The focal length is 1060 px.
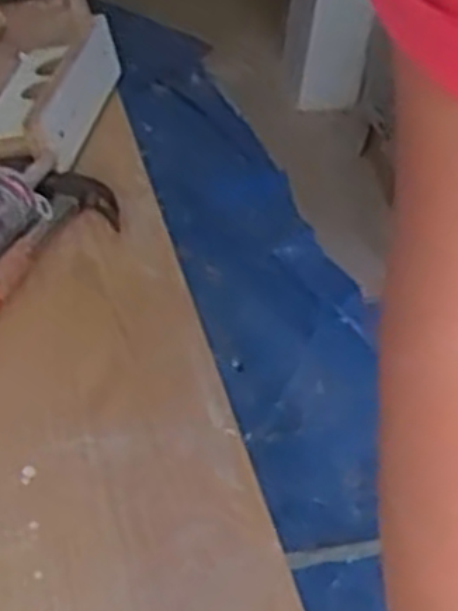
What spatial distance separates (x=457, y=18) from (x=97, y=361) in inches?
21.52

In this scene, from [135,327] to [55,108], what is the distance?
0.241 metres

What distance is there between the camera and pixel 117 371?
0.771 meters

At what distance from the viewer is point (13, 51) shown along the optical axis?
1.095 meters

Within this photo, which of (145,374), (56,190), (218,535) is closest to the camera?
(218,535)

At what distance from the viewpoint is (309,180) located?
215.8 cm

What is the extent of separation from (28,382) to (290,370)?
3.218 ft

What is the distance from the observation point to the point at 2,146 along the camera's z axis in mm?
926

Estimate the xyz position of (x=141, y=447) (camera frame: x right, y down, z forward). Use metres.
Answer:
(-0.060, 0.097, 0.719)

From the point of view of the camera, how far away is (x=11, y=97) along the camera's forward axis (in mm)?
988

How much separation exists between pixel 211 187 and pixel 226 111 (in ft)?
0.969

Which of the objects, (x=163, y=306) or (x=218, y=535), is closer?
(x=218, y=535)

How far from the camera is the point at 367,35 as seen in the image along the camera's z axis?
216.4 centimetres

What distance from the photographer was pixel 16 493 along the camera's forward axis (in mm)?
667

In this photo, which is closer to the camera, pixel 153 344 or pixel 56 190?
pixel 153 344

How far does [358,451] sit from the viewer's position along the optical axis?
1549 mm

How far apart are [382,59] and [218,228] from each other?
555mm

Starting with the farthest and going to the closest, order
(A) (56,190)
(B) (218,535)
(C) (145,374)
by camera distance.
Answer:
(A) (56,190) > (C) (145,374) > (B) (218,535)

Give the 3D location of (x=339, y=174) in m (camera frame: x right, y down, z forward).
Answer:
(0.215, -0.252, 2.181)

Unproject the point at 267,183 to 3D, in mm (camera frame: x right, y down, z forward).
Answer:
(73, -233, 2137)

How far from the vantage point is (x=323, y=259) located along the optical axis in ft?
6.497

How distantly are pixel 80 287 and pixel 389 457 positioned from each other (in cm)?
54.6
